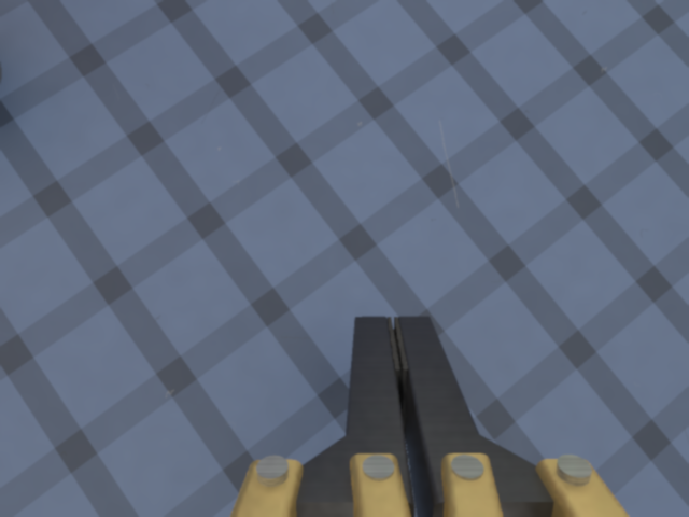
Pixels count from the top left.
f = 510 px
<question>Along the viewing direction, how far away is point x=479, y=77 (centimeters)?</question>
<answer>around 18.0 cm</answer>
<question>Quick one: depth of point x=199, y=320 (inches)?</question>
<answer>around 6.3 in</answer>
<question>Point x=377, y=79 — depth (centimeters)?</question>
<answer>around 17.8 cm</answer>
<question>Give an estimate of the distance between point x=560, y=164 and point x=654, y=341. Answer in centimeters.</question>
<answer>around 6.6 cm</answer>
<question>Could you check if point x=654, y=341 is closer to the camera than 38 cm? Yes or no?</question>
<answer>yes</answer>
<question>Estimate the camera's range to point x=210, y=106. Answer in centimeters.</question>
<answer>around 17.3 cm</answer>
